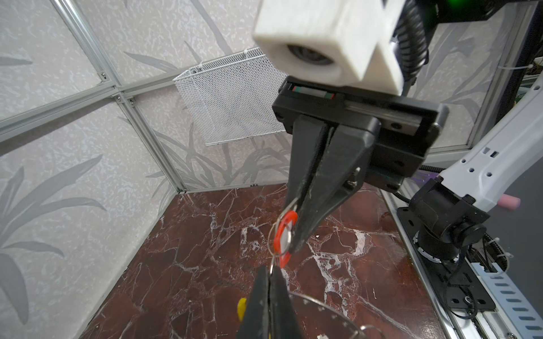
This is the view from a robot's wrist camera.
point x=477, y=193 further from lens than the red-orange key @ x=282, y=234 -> yes
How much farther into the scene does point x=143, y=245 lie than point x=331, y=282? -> 8 inches
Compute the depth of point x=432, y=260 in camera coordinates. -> 14 inches
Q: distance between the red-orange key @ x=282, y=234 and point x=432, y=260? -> 16 inches
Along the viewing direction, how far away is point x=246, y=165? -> 28 inches
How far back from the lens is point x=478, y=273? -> 13 inches
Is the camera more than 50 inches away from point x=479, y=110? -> no
